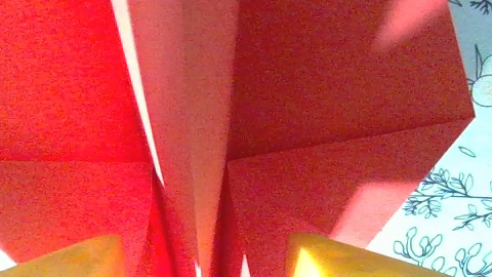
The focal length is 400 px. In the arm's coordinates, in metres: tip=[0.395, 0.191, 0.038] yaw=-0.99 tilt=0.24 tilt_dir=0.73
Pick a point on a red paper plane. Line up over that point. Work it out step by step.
Red paper plane: at (329, 9)
Where the gripper would land: (204, 254)
Gap right in the image: about 0.029 m
Gap up in the image: about 0.055 m
Image right, in the arm's axes = (cos(yaw), sin(yaw)) = (cos(-0.99), sin(-0.99)) = (0.549, -0.836)
Image up, in the arm's axes = (-sin(yaw), cos(yaw)) = (0.836, 0.549)
Move = gap right * image right + gap up * image up = 0.029 * (0.549, -0.836) + 0.055 * (0.836, 0.549) = (0.062, 0.006) m
Goal = tip + move = (0.395, 0.191) + (0.062, 0.006) = (0.457, 0.197) m
Length of the move = sqrt(0.062^2 + 0.006^2) = 0.062 m
Lined up before moving (within 0.02 m)? 0.062 >= 0.02, so no
